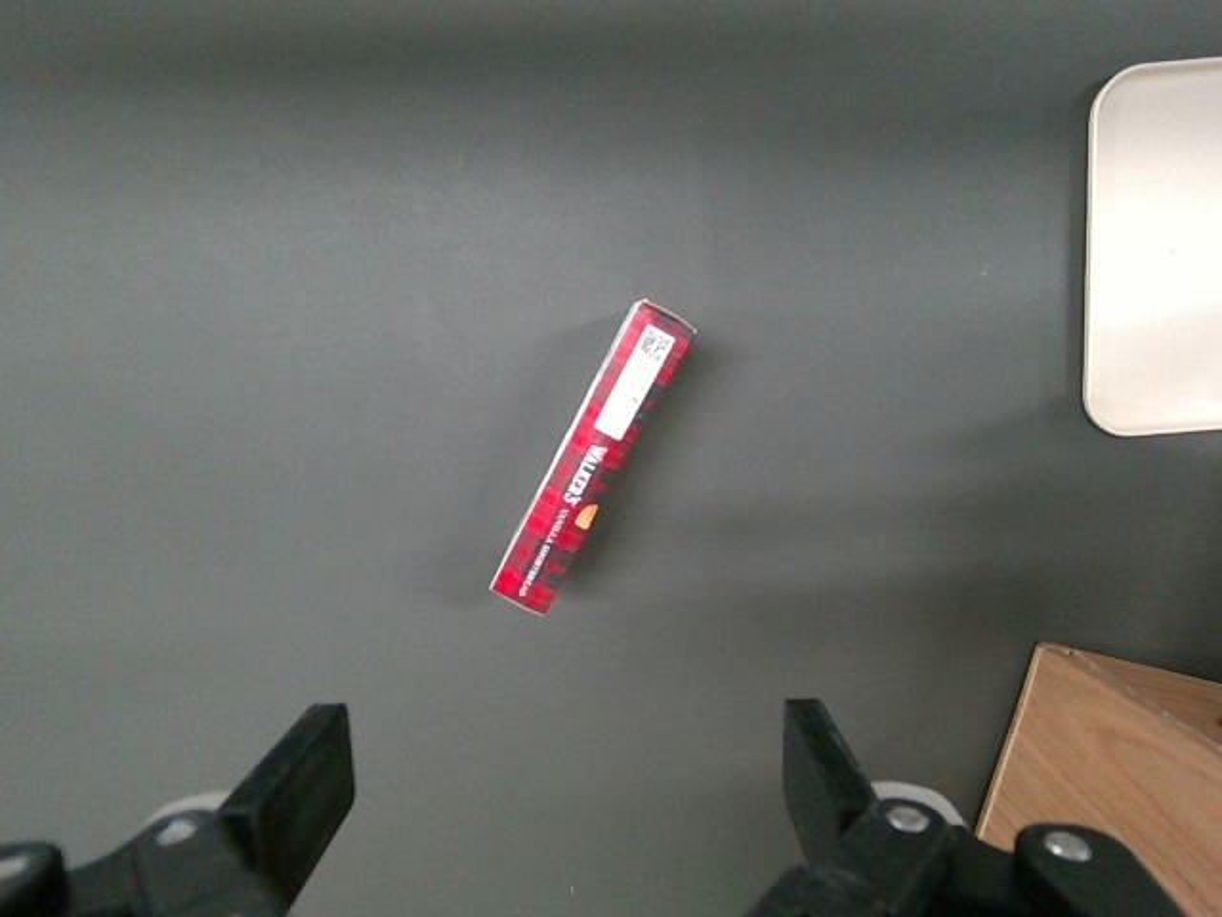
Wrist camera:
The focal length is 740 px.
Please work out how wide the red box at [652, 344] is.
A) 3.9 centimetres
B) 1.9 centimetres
A) 3.9 centimetres
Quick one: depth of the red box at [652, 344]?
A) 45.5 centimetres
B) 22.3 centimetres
A) 45.5 centimetres
